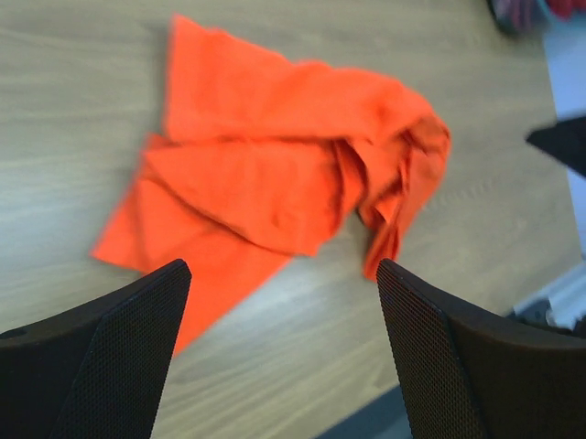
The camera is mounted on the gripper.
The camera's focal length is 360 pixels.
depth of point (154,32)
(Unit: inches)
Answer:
11.6 inches.
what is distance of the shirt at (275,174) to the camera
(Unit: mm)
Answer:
297 millimeters.
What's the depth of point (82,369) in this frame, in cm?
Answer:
7.7 centimeters.
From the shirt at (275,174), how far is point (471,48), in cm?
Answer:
42.3 centimeters.
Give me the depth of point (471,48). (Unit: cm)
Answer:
52.7 centimeters.
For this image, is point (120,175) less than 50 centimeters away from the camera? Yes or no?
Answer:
Yes.
